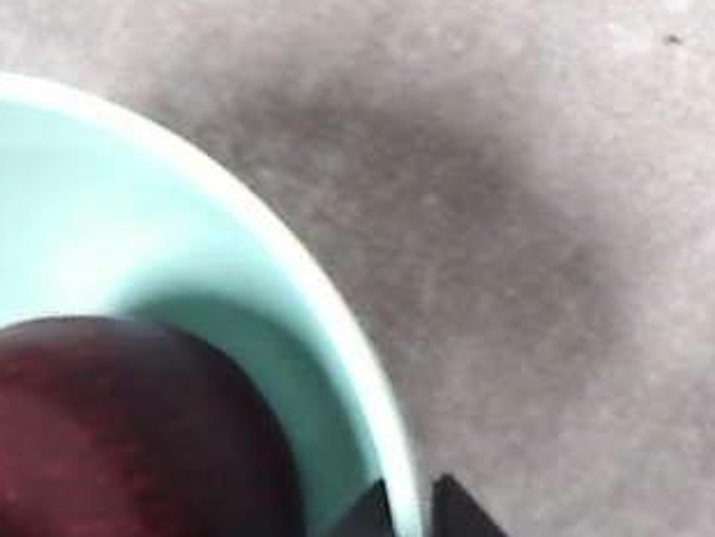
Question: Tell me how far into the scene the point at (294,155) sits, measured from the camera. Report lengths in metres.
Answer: 0.175m.

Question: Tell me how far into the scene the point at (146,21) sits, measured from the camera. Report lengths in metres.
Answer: 0.185m.

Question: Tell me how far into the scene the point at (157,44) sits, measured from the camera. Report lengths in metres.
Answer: 0.184m.

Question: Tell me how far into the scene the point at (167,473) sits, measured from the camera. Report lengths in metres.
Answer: 0.121m.

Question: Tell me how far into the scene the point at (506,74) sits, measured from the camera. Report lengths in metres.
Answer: 0.165m.

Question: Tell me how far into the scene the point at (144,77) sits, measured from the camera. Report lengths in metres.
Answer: 0.184m.

